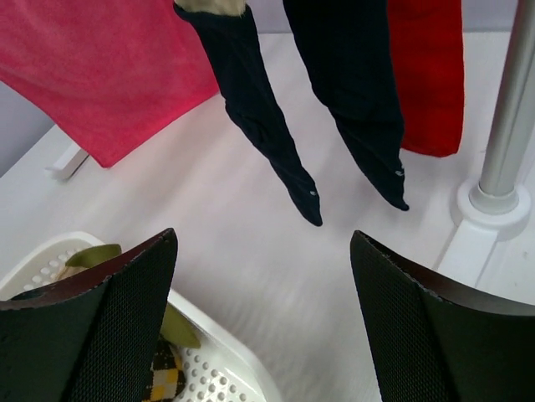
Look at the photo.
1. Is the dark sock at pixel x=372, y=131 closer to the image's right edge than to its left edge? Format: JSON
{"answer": "yes"}
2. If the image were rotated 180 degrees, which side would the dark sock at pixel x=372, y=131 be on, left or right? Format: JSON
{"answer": "left"}
